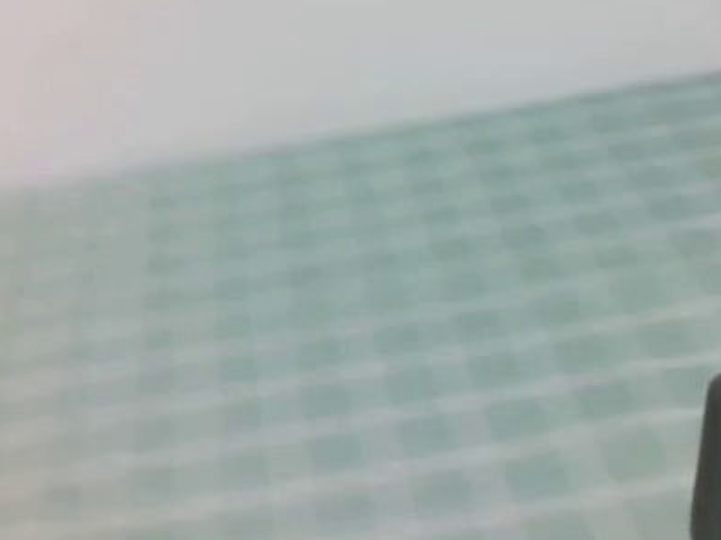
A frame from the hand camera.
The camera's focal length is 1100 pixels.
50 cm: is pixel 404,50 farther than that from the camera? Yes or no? yes
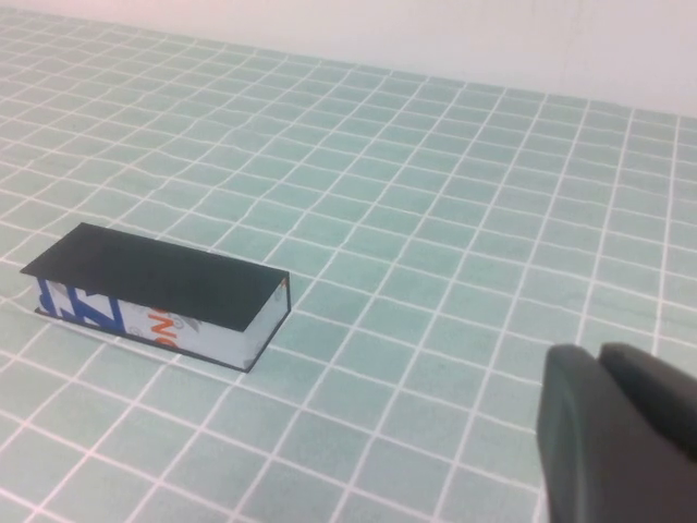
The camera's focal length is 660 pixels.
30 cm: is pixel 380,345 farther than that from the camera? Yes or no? yes
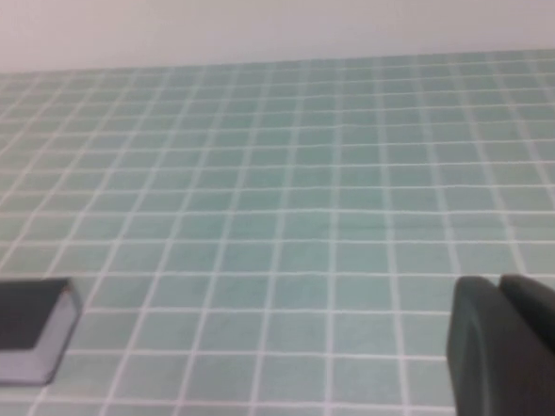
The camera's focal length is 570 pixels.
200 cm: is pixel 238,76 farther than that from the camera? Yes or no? no
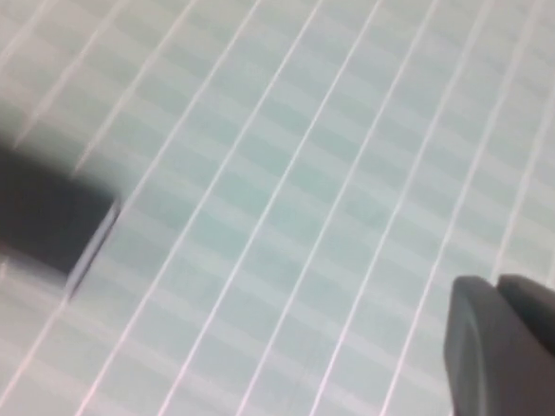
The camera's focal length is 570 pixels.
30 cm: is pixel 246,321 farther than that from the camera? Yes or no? yes
